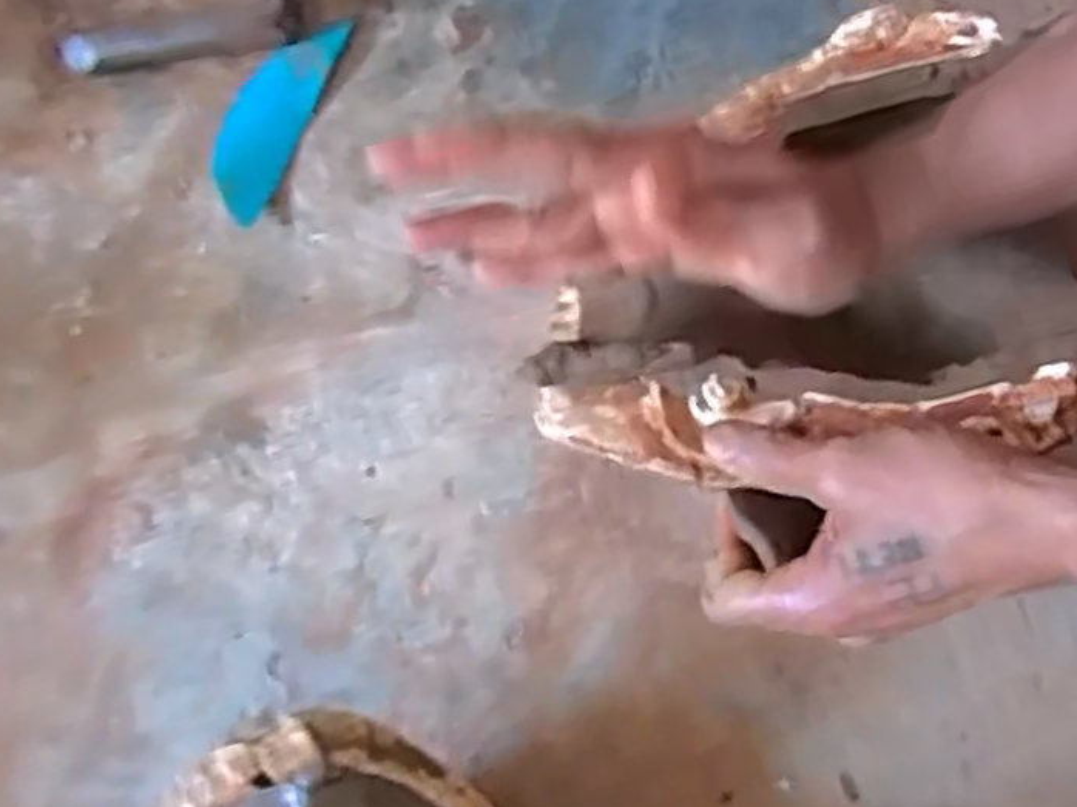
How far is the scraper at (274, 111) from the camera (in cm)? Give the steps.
Edge pixels: (341, 21), (245, 226)
Actual size ≈ 11.5 cm
Size in pixels = √((341 - 245)² + (226 - 21)²) = 226 px
Focal length ≈ 1060 px
Depth = focal length · actual size / size in pixels = 1060 · 11.5 / 226 = 53.9 cm
